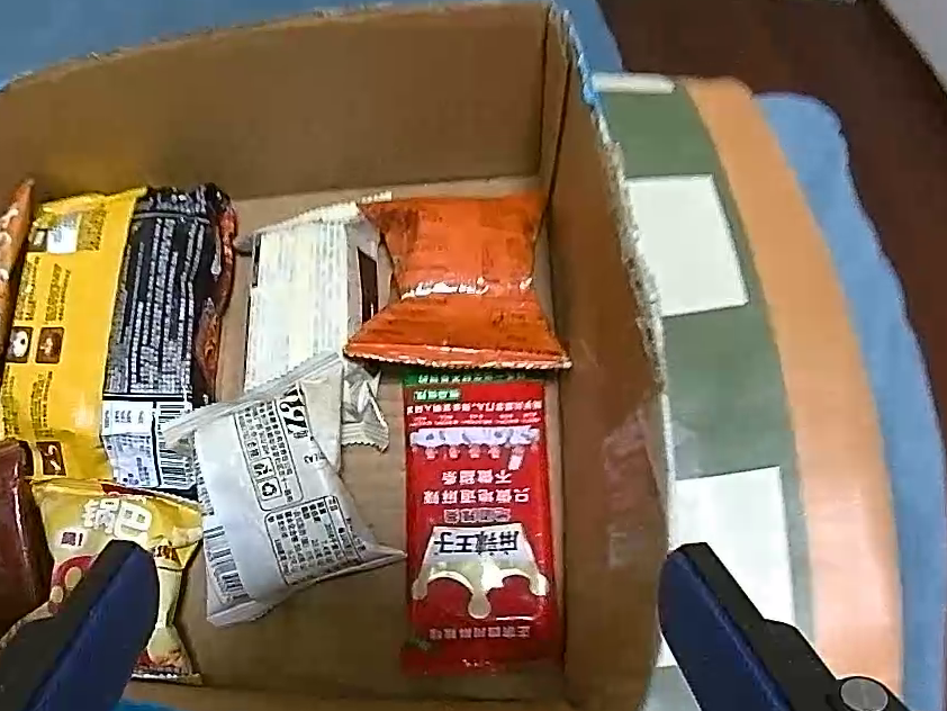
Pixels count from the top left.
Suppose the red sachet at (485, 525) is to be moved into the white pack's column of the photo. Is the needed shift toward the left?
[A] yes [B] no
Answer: A
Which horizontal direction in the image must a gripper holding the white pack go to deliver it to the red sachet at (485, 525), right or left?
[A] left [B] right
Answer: B
